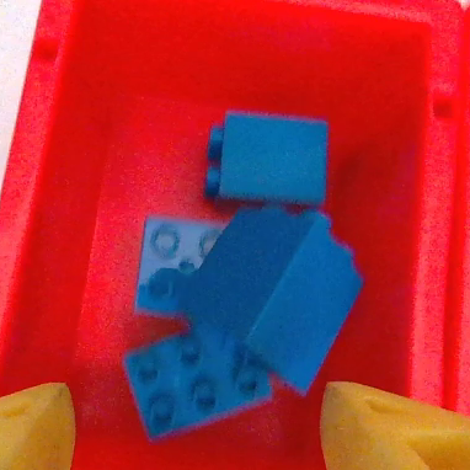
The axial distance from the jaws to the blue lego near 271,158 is 9.8 cm.
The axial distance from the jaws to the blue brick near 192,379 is 6.3 cm.
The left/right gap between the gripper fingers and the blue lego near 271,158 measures 2.7 cm to the right.
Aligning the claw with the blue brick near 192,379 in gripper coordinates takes 0.1 cm to the left and 5.1 cm down.
